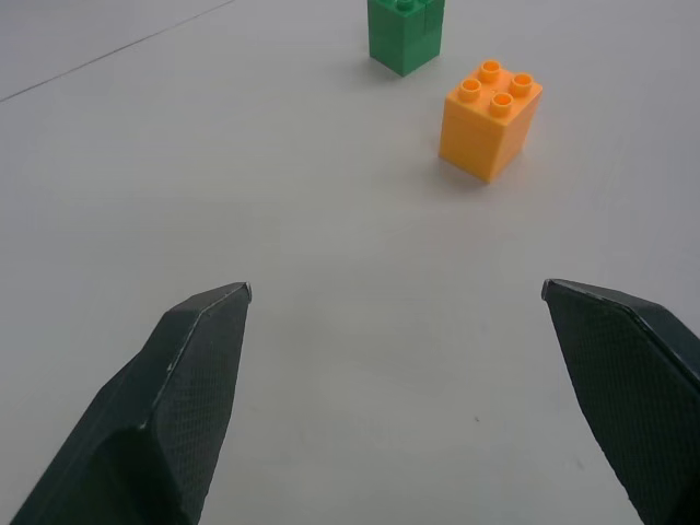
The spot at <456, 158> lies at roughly 8.4 inches from the camera.
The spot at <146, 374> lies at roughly 2.4 inches from the camera.
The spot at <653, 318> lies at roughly 2.8 inches from the camera.
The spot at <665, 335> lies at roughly 2.6 inches from the camera.
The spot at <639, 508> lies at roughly 2.7 inches from the camera.
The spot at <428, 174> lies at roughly 8.6 inches from the camera.
